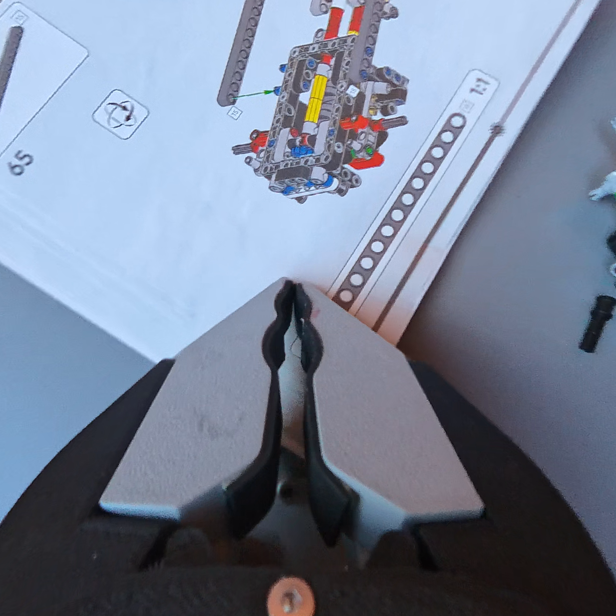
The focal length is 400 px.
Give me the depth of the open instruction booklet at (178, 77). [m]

0.160

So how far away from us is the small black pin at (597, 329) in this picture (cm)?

16.8

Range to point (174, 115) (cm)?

15.7

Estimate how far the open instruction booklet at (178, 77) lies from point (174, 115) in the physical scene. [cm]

1.6

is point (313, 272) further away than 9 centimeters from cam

yep

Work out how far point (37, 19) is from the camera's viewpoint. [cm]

15.4

